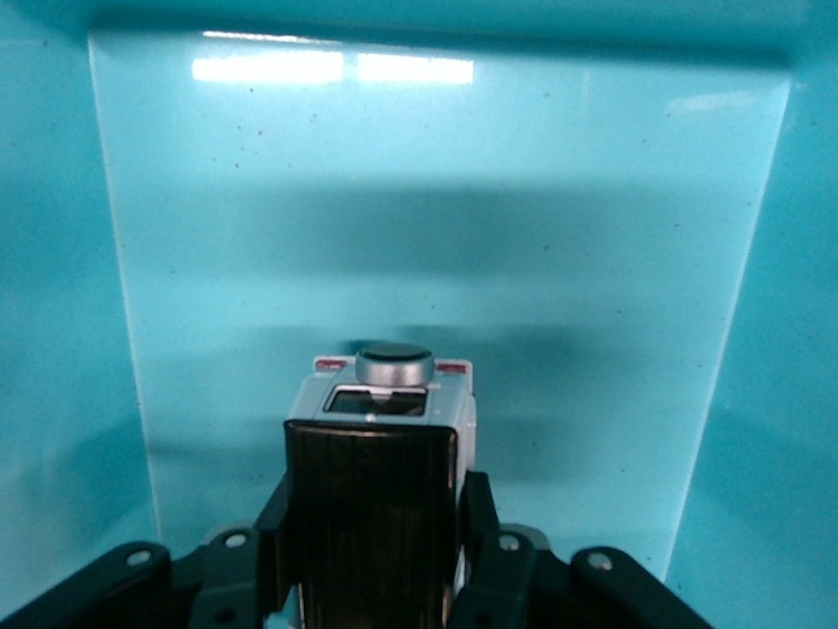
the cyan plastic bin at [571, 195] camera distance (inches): 6.7
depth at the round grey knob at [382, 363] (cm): 13.8
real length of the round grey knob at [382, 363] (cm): 2.2
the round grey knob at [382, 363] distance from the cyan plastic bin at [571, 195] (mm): 86
